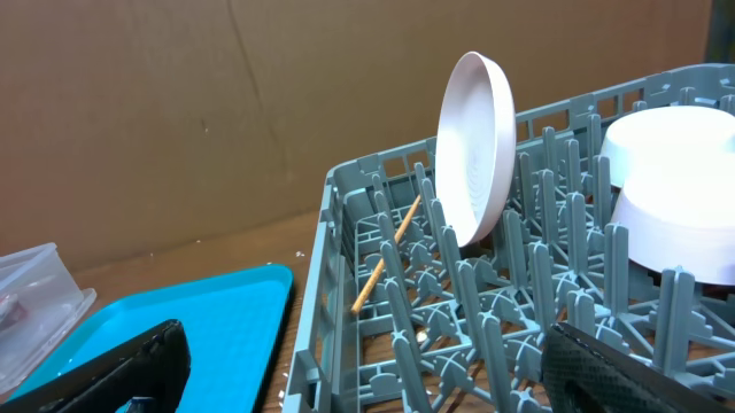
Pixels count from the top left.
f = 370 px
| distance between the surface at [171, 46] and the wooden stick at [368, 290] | 0.465m |
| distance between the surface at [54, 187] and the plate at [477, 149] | 0.713m |
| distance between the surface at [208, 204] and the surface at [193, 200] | 0.027m |
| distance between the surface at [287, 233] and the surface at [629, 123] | 0.473m |
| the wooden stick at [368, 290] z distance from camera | 0.346m |
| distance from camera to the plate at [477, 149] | 0.386m |
